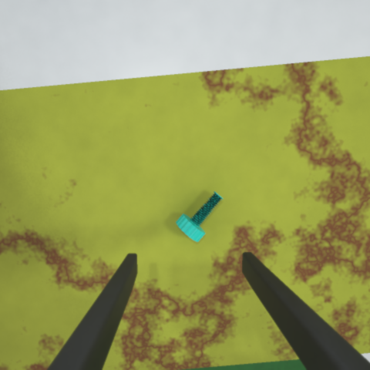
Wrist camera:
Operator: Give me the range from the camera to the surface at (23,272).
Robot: Approximately 0.25 m.
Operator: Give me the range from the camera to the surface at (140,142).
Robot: Approximately 0.24 m.
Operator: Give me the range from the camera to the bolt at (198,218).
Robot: Approximately 0.23 m.
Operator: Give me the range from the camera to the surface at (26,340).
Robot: Approximately 0.25 m.
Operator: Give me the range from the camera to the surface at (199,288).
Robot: Approximately 0.26 m.
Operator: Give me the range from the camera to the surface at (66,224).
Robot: Approximately 0.24 m.
